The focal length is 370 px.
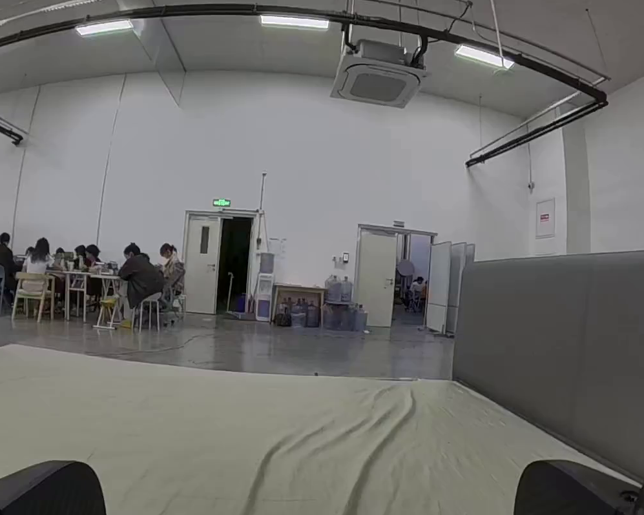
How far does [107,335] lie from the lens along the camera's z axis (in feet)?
13.39

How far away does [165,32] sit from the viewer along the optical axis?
19.039 ft

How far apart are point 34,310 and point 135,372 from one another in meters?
5.19

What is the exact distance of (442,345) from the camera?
19.118ft

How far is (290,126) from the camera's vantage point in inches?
300.04

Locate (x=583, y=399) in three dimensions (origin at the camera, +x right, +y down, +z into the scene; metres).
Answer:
(0.669, 0.338, 0.732)

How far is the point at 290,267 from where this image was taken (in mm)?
7457

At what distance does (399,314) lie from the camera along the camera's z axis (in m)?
8.44

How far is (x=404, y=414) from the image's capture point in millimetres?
990

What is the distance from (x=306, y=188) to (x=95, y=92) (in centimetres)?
559.1

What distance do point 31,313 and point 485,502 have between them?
6.36m

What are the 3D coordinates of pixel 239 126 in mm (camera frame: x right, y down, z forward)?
(-1727, -2831, 7489)

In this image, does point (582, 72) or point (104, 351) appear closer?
point (104, 351)

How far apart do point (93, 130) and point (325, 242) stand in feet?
19.29

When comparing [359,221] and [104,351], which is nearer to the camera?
[104,351]

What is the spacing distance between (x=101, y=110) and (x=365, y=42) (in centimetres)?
649.8

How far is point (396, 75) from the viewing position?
3965 millimetres

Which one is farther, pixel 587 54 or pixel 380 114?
pixel 380 114

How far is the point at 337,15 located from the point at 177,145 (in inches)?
198.29

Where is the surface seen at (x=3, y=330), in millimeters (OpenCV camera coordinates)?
(-4011, 816, 3410)

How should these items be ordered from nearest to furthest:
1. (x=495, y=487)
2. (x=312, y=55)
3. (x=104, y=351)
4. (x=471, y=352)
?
(x=495, y=487), (x=471, y=352), (x=104, y=351), (x=312, y=55)

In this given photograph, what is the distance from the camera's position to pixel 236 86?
751.0 cm

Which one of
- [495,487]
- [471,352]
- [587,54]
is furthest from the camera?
[587,54]
